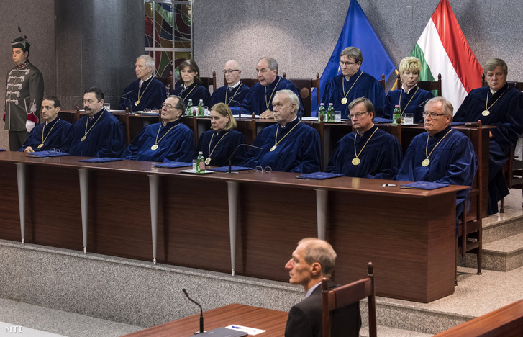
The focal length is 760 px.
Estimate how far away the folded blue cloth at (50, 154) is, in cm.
673.4
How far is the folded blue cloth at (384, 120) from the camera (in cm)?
703.9
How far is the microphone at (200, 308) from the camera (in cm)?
324.4
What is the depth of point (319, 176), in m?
5.195
